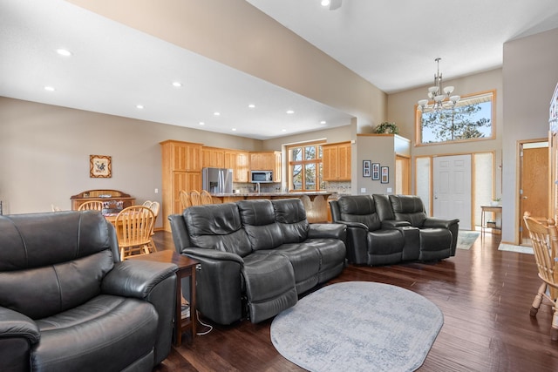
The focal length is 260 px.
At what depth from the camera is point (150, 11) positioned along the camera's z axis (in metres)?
3.16

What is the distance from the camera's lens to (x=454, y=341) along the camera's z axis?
201 centimetres

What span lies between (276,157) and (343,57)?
172 inches

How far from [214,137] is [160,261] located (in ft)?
24.0

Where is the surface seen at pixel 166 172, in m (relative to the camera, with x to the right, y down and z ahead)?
(-3.20, -0.40, 7.48)

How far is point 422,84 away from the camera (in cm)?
742

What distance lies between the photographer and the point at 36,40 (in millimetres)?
3244

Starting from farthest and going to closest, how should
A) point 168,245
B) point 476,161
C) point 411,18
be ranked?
point 476,161 > point 168,245 > point 411,18

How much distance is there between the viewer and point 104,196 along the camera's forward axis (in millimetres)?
6383

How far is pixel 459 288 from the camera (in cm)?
303

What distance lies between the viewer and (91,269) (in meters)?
1.83

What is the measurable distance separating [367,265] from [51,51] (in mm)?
5290

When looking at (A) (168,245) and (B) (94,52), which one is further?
(A) (168,245)

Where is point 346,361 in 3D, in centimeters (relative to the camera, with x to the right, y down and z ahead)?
(46, 118, 178)

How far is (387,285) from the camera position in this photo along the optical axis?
3.12m

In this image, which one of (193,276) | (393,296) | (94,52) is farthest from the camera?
(94,52)

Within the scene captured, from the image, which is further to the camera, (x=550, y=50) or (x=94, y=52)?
(x=550, y=50)

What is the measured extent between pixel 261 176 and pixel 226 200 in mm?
3340

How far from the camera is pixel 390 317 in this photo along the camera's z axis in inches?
92.8

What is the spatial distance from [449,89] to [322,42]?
2.75 meters

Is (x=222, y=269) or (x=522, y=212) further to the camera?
(x=522, y=212)

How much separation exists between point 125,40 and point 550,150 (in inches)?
255

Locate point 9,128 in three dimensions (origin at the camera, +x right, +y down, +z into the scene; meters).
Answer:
(-5.45, -1.16, 5.32)
